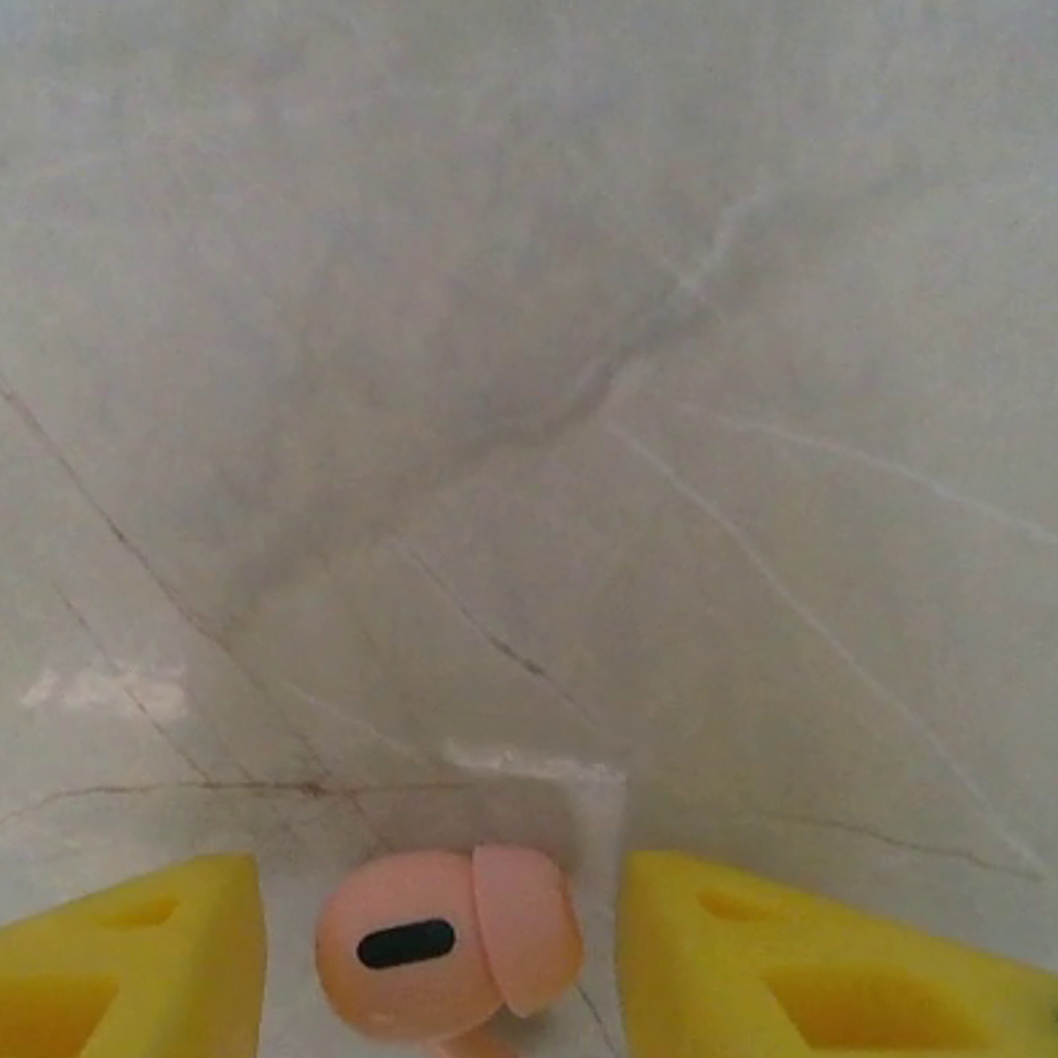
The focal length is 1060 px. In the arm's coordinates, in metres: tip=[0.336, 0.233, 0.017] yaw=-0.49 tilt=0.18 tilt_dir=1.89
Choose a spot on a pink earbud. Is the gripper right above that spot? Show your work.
Pink earbud: at (435, 937)
Going straight down, the gripper lands at: (436, 908)
Error right in the picture ~ 0.000 m
Error up in the picture ~ 0.001 m
Picture right, in the arm's axes = (cos(yaw), sin(yaw)) = (cos(-0.49), sin(-0.49)) = (0.882, -0.471)
Picture up, in the arm's axes = (-sin(yaw), cos(yaw)) = (0.471, 0.882)
Move = error right * picture right + error up * picture up = 0.000 * (0.882, -0.471) + 0.001 * (0.471, 0.882) = (0.000, 0.001) m
Target = tip + move = (0.336, 0.233) + (0.000, 0.001) = (0.336, 0.234) m
Distance to move = sqrt(0.000**2 + 0.001**2) = 0.001 m
Lined up (within 0.02 m)? 0.001 < 0.02, so yes
